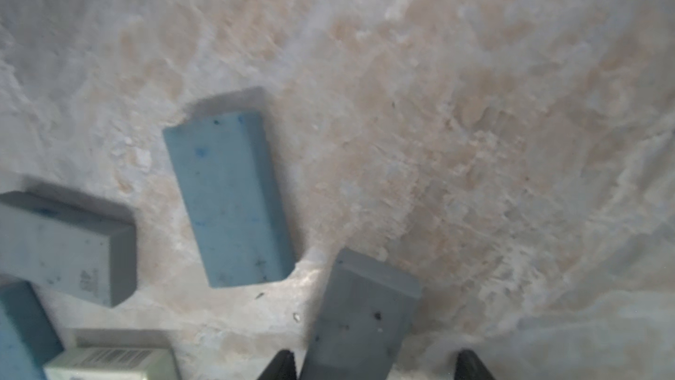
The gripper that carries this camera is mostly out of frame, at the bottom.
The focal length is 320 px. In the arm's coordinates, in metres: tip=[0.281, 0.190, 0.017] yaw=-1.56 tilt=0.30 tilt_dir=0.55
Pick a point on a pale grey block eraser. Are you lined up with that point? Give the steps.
Pale grey block eraser: pixel (56, 244)
Going straight down, the gripper lands at: (379, 369)
Gap right in the image ≈ -0.101 m
Gap up in the image ≈ 0.033 m
Image right, in the arm's axes = (cos(yaw), sin(yaw)) = (cos(-1.56), sin(-1.56)) = (0.011, -1.000)
Image up, in the arm's axes = (-sin(yaw), cos(yaw)) = (1.000, 0.011)
Move = gap right × image right + gap up × image up = -0.101 × (0.011, -1.000) + 0.033 × (1.000, 0.011) = (0.032, 0.101) m
New position = tip + move = (0.281, 0.190) + (0.032, 0.101) = (0.313, 0.291) m
Length of the move = √(0.032² + 0.101²) = 0.106 m
Lined up (within 0.02 m)? 0.106 ≥ 0.02, so no
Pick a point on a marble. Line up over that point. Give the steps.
Marble: pixel (549, 94)
Going straight down, the gripper lands at: (379, 369)
Gap right in the image ≈ 0.042 m
Gap up in the image ≈ 0.075 m
Image right, in the arm's axes = (cos(yaw), sin(yaw)) = (cos(-1.56), sin(-1.56)) = (0.011, -1.000)
Image up, in the arm's axes = (-sin(yaw), cos(yaw)) = (1.000, 0.011)
Move = gap right × image right + gap up × image up = 0.042 × (0.011, -1.000) + 0.075 × (1.000, 0.011) = (0.075, -0.041) m
New position = tip + move = (0.281, 0.190) + (0.075, -0.041) = (0.356, 0.149) m
Length of the move = √(0.075² + (-0.041)²) = 0.085 m
Already lined up (within 0.02 m)? 0.085 ≥ 0.02, so no
